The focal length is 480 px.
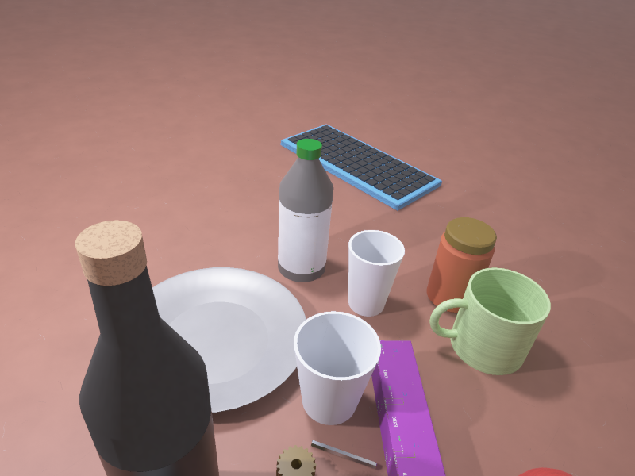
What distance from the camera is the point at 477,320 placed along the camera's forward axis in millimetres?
526

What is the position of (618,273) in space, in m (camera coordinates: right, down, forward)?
(0.452, 0.053, 0.718)

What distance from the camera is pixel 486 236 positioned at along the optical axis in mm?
574

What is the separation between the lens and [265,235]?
0.73 metres

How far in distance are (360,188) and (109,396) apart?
64.2 cm

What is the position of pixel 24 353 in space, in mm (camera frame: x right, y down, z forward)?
(-327, 129, 534)

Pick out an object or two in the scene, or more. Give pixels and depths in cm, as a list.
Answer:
- plate [234,329]: 57.6 cm
- jar [459,259]: 57.1 cm
- cup [334,356]: 51.5 cm

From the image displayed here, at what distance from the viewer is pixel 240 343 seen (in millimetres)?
560

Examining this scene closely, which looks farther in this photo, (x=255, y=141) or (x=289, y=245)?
(x=255, y=141)

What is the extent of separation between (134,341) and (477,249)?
0.42m

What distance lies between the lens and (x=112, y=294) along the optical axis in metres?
0.23

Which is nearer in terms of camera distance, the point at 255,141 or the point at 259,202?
the point at 259,202

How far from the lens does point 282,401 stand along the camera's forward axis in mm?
508

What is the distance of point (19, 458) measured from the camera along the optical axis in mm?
442

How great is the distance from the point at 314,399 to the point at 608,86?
1415 millimetres

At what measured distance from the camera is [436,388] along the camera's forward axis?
1.751 ft

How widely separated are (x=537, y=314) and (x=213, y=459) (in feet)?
1.29

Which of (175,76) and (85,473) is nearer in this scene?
(85,473)
